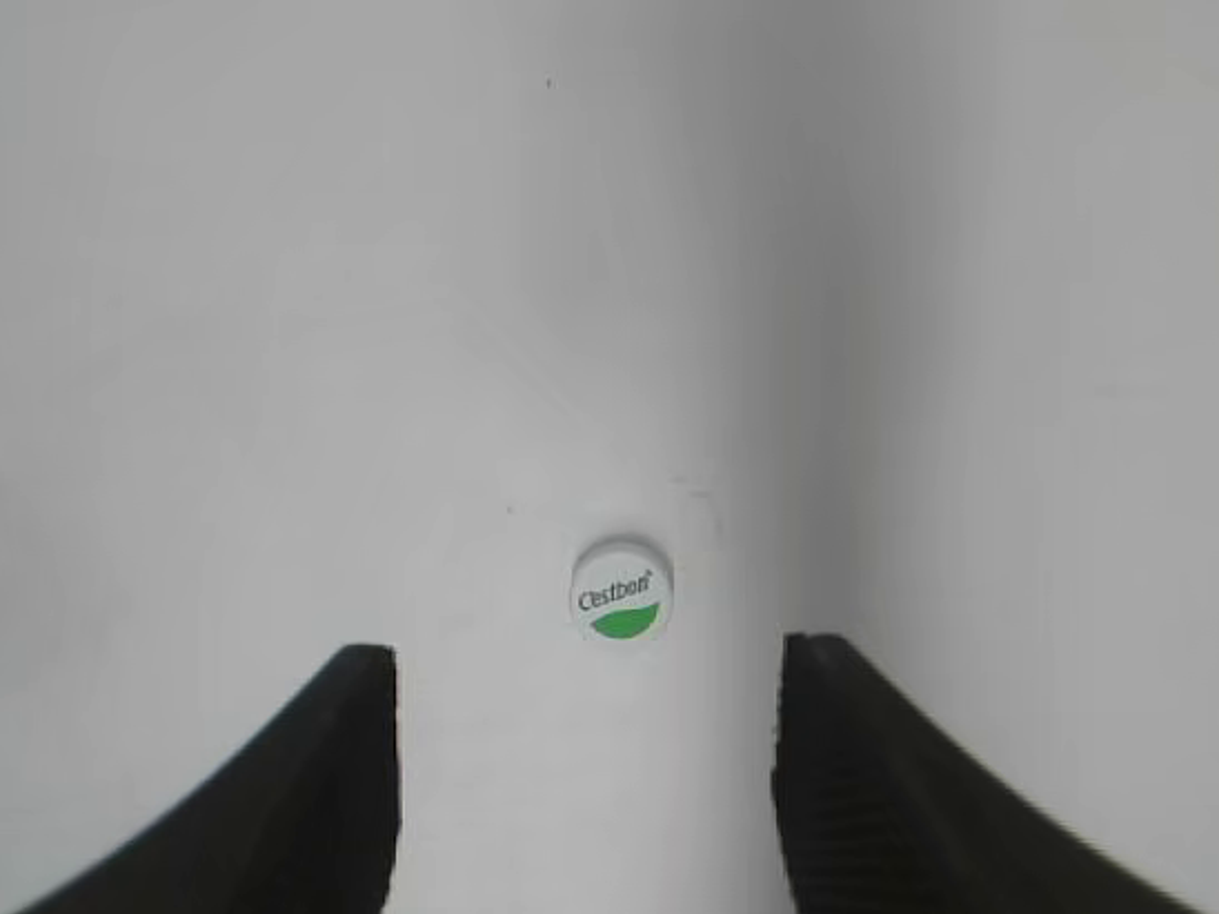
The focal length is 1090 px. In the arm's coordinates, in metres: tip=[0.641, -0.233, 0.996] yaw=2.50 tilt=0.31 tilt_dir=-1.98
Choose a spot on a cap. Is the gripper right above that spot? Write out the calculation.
Cap: at (619, 585)
Going straight down, the gripper lands at: (628, 491)
Offset right in the image ≈ -0.002 m
Offset up in the image ≈ -0.028 m
Image right, in the arm's axes = (cos(yaw), sin(yaw)) = (cos(2.50), sin(2.50)) = (-0.801, 0.598)
Image up, in the arm's axes = (-sin(yaw), cos(yaw)) = (-0.598, -0.801)
Move = offset right × image right + offset up × image up = -0.002 × (-0.801, 0.598) + (-0.028) × (-0.598, -0.801) = (0.018, 0.021) m
Target = tip + move = (0.641, -0.233) + (0.018, 0.021) = (0.659, -0.212) m
Length of the move = √(0.018² + 0.021²) = 0.028 m
Lined up (within 0.02 m)? 0.028 ≥ 0.02, so no
